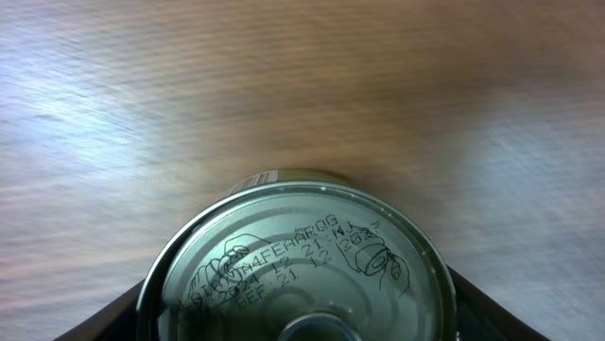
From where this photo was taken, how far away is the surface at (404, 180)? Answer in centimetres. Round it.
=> approx. 10 cm
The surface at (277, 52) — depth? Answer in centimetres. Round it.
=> approx. 10 cm
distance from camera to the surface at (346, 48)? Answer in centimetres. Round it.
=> approx. 10 cm
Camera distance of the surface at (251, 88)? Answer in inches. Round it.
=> approx. 4 in
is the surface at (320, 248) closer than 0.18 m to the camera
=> yes
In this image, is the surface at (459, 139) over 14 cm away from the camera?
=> no
